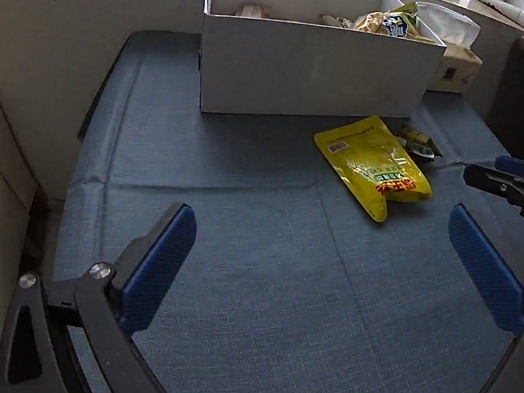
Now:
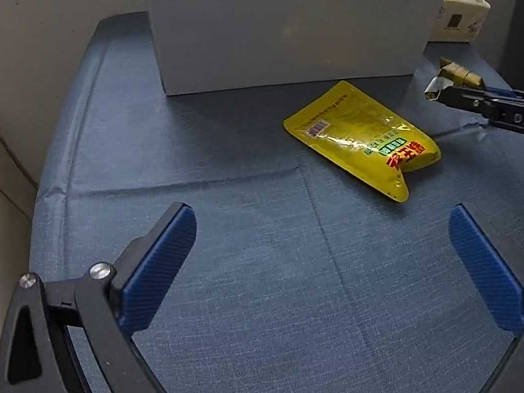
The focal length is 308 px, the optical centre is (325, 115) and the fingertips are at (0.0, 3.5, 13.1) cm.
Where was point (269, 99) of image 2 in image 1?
[291, 126]
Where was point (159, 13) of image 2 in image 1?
[211, 41]
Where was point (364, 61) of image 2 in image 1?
[372, 103]
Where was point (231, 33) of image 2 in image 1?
[268, 67]
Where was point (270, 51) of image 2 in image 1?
[297, 86]
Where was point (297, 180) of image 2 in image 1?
[313, 193]
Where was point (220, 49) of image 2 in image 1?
[256, 79]
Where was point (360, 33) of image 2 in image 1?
[372, 80]
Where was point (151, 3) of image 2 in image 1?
[206, 31]
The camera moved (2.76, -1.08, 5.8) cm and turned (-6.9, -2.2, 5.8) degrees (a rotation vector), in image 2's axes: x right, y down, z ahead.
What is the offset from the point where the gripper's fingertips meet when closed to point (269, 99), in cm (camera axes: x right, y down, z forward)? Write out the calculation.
In image 1: (291, 126)
Lens distortion: small
Without the rotation = (291, 126) rotated by (6.9, 2.2, -5.8) degrees = (302, 92)
Shift in x = 302 - 269 = 33 px
Pixels from centre = 302 - 325 = -23 px
Depth = (focal length * move right - pixels from centre * move ahead) / shift = (308 * 2.76 - (-23) * 5.8) / 33 = (850.08 - (-133.4)) / 33 = 983.48 / 33 = 29.8 cm
Right of the camera ~ -5.5 cm
Down from the camera ~ -1.7 cm
Offset = (right, down, depth) - fingertips = (-5.5, -1.7, 29.8) - (0.0, 3.5, 13.1) = (-5.5, -5.2, 16.7) cm
If I closed now, would that point be between the fingertips? no
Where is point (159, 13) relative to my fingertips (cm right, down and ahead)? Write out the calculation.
In image 1: (211, 41)
Lens distortion: too large to triangulate
Depth by eye ~ 21.5 cm
Right of the camera ~ -13.5 cm
Down from the camera ~ -8.4 cm
Offset = (right, down, depth) - fingertips = (-13.5, -8.4, 21.5) - (0.0, 3.5, 13.1) = (-13.5, -11.9, 8.4) cm
If I closed now, would that point be between the fingertips? no
